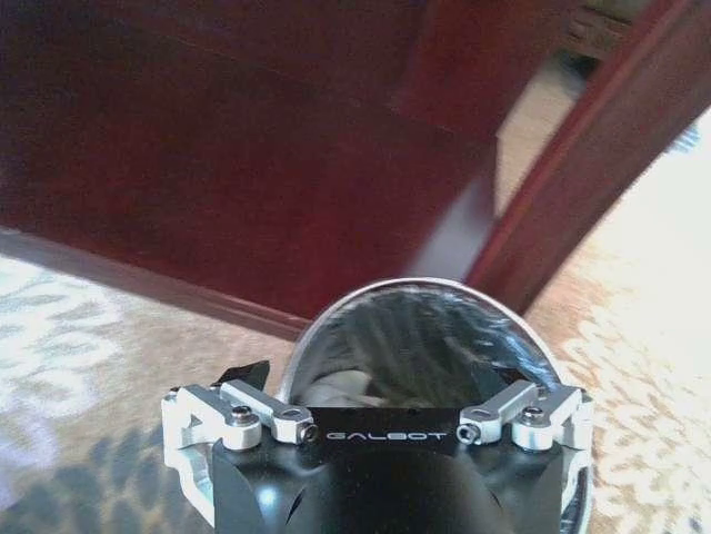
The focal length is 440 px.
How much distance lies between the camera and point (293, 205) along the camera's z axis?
0.61m

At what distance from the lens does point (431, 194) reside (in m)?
0.67

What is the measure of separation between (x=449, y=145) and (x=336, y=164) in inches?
8.22

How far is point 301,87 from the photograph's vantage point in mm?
726

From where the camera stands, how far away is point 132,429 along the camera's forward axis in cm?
49.0

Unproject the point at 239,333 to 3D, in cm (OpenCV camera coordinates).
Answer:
(-14.8, 8.4, 57.8)

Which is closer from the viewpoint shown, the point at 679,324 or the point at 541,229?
the point at 541,229

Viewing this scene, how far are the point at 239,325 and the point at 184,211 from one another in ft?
0.54

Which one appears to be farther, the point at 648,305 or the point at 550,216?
the point at 648,305

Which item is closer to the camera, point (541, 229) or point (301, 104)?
point (541, 229)

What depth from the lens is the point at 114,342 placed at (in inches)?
21.09

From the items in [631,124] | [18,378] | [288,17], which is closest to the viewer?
[631,124]

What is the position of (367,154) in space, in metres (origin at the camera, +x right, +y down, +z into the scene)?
(0.026, -0.183, 0.687)

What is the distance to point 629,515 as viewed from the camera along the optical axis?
55.1cm

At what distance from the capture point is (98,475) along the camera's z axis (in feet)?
1.51

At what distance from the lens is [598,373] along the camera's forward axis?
2.145 feet

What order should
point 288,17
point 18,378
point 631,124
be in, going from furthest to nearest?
point 288,17 → point 18,378 → point 631,124

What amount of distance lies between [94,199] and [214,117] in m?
0.22

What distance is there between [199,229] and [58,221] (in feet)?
0.54

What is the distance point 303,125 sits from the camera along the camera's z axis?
68.8cm

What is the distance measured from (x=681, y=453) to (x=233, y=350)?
0.64m

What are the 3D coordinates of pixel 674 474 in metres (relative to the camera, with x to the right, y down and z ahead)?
(0.447, 0.282, 0.596)

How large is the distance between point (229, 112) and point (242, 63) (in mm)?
116
